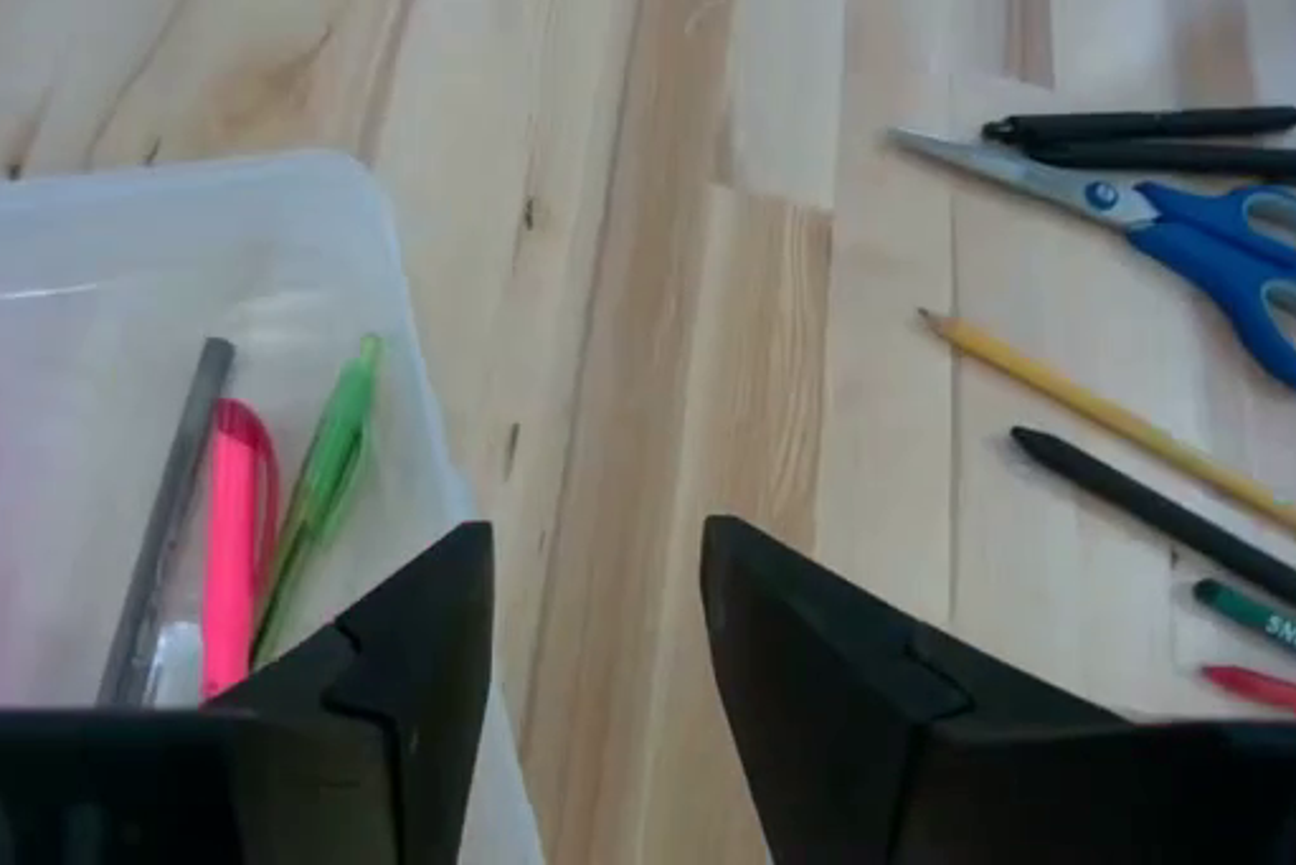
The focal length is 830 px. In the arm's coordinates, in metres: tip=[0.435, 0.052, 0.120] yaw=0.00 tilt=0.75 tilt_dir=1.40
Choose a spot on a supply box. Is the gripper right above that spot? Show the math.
Supply box: at (16, 282)
Where the gripper would land: (501, 658)
Offset right in the image ≈ -0.136 m
Offset up in the image ≈ 0.096 m
Image right, in the arm's axes = (cos(yaw), sin(yaw)) = (cos(0.00), sin(0.00)) = (1.000, 0.000)
Image up, in the arm's axes = (-sin(yaw), cos(yaw)) = (0.000, 1.000)
Move = offset right × image right + offset up × image up = -0.136 × (1.000, 0.000) + 0.096 × (0.000, 1.000) = (-0.136, 0.096) m
Target = tip + move = (0.435, 0.052) + (-0.136, 0.096) = (0.299, 0.148) m
Length of the move = √((-0.136)² + 0.096²) = 0.166 m
Lined up (within 0.02 m)? 0.166 ≥ 0.02, so no
